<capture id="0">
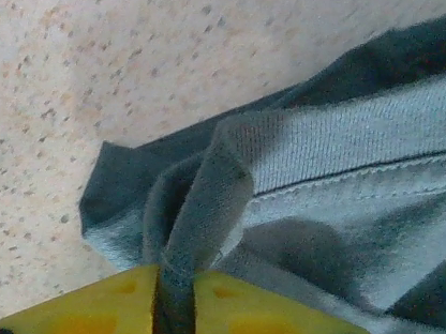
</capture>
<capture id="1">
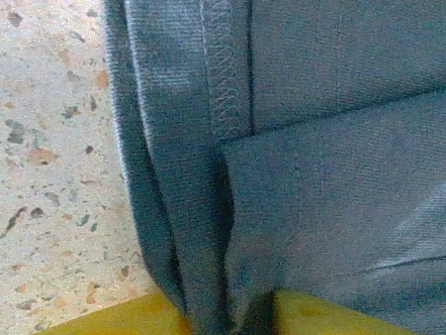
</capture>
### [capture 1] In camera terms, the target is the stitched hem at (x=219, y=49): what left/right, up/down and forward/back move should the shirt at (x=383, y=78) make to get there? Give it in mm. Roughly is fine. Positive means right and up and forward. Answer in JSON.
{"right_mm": -40, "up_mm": 2, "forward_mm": -15}

